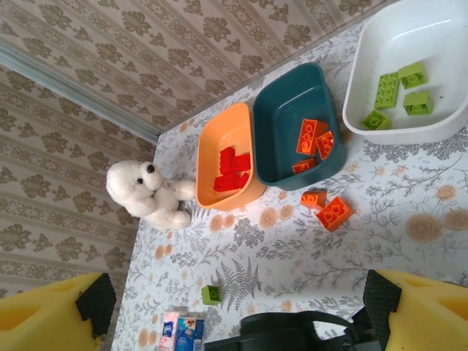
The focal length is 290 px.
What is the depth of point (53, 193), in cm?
79.7
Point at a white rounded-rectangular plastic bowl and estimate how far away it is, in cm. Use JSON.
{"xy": [410, 32], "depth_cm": 48.0}
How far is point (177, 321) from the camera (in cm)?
58.1
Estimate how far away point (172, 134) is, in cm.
97.5
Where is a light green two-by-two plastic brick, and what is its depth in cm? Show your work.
Position in the image: (389, 83)
Edges: (377, 89), (397, 92)
Apparent span = √((397 - 377)² + (92 - 89)²) = 20 px
True span ≈ 3.2 cm
Distance = focal length × true span / apparent span = 290 × 3.2 / 20 = 46.4 cm
